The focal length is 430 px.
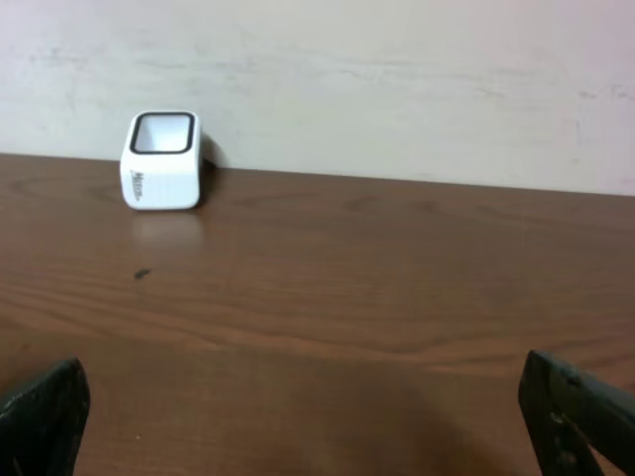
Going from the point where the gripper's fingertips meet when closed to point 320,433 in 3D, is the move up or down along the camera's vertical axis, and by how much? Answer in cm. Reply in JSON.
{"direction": "down", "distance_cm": 8.6}

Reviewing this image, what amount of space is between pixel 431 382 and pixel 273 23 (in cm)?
43.8

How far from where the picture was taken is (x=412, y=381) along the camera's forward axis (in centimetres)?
30.3

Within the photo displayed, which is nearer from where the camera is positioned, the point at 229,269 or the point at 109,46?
the point at 229,269

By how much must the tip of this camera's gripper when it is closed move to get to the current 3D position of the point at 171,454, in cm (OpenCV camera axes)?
(-8.1, 9.2, 15.2)

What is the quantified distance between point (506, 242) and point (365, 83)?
25.4 cm

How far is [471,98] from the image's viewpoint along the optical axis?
0.542m

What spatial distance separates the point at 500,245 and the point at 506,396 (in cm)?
20.9

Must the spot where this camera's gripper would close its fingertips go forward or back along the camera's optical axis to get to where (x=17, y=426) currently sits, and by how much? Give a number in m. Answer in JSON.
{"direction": "back", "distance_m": 0.024}

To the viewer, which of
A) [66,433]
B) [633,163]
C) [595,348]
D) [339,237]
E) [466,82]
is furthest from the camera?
[633,163]

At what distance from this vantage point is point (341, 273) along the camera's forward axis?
41.0cm

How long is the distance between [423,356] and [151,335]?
20.8 centimetres

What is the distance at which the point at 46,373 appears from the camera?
0.081m

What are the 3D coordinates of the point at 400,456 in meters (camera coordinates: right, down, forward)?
(0.048, 0.129, 0.254)

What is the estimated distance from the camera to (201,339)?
326mm

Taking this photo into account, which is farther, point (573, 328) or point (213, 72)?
point (213, 72)

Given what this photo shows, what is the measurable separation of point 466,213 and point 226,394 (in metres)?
0.365

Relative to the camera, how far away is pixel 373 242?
458 mm

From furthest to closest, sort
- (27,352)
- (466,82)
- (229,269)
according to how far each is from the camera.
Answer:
(466,82) → (229,269) → (27,352)

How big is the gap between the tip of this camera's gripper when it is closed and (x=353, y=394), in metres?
0.210

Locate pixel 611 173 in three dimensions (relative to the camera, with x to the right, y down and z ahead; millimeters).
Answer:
(386, -84, 579)

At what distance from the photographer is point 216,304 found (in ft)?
1.184

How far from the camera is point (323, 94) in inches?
21.74

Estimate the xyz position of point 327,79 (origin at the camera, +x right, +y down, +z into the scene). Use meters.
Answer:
(0.012, -0.200, 0.543)

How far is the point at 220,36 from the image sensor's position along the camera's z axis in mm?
525

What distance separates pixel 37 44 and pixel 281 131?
342mm

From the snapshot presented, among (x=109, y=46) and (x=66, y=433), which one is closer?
(x=66, y=433)
